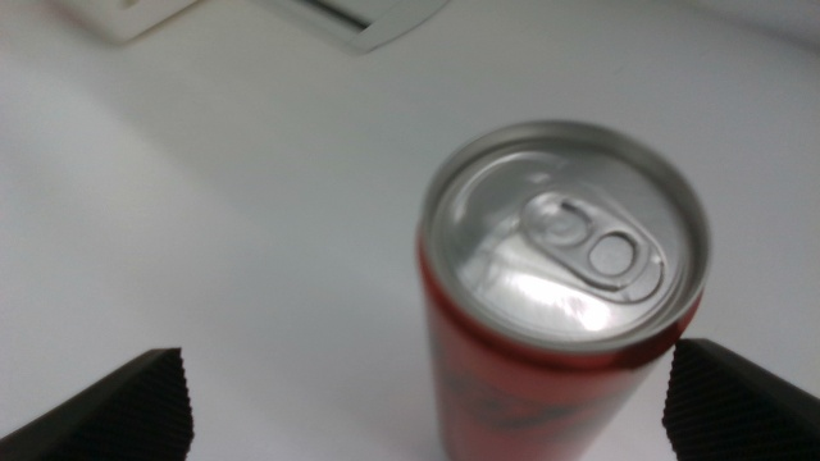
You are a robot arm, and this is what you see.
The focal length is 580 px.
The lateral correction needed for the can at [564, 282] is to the right.
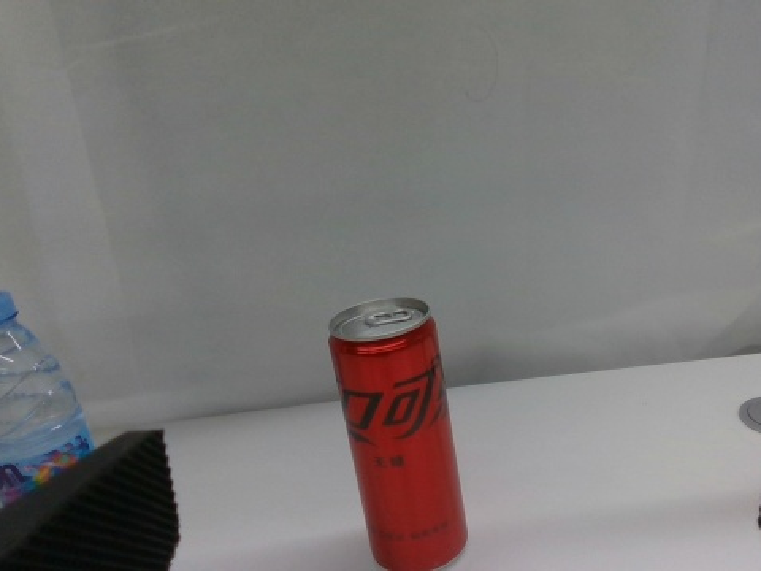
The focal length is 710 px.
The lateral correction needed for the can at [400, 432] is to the left.
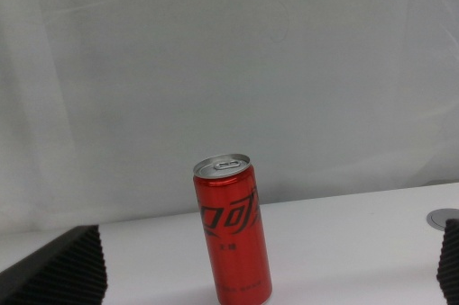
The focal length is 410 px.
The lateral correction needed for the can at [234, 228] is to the left.
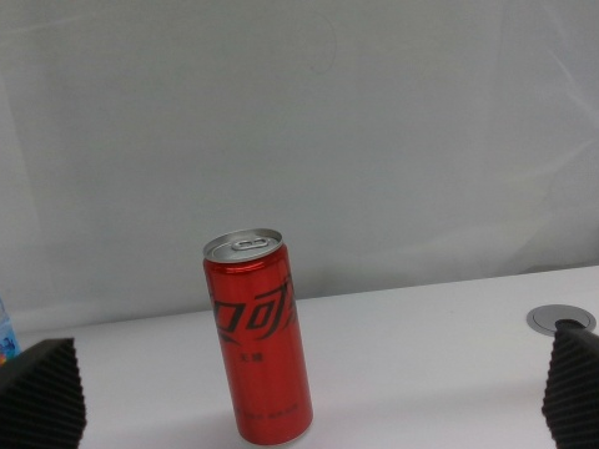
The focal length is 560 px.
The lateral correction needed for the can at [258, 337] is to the left.
